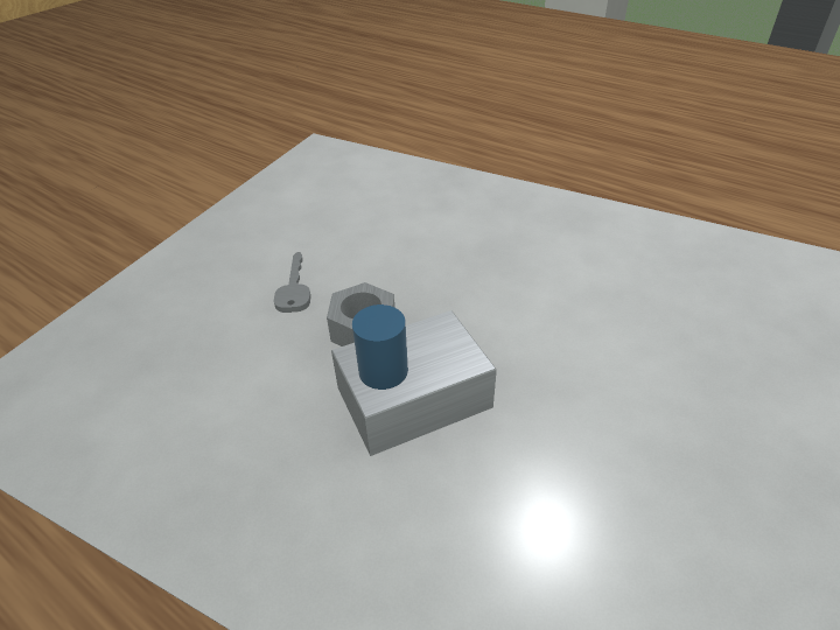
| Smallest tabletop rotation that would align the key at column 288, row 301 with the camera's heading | 2° |
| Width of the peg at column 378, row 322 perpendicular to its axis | 2.1 cm |
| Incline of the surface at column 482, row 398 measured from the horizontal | 90° |
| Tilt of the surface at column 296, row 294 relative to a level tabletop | 1° |
